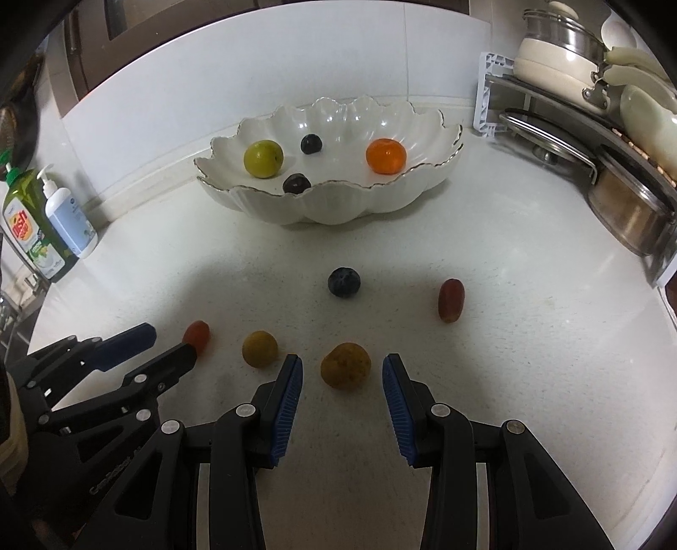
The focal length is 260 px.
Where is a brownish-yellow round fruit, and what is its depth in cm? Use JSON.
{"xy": [344, 369], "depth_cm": 13.3}
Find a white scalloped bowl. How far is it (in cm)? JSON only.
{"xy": [346, 191], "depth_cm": 15.7}
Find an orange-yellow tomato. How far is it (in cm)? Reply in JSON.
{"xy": [386, 155], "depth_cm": 24.7}
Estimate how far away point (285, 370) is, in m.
0.10
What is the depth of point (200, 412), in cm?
14.0
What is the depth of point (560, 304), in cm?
15.9
